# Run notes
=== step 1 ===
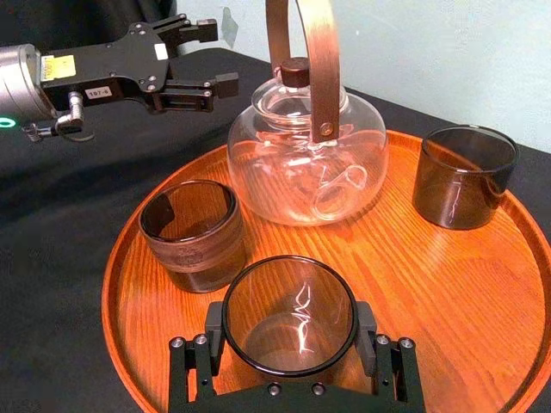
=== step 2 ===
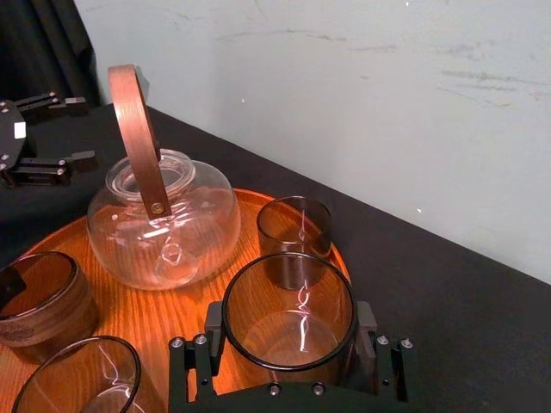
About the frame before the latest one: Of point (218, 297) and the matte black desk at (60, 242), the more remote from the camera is the matte black desk at (60, 242).
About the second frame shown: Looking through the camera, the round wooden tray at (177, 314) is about 29.4 centimeters away.
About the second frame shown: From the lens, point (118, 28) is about 71.3 centimeters away.
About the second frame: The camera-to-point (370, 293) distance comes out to 30.4 centimeters.
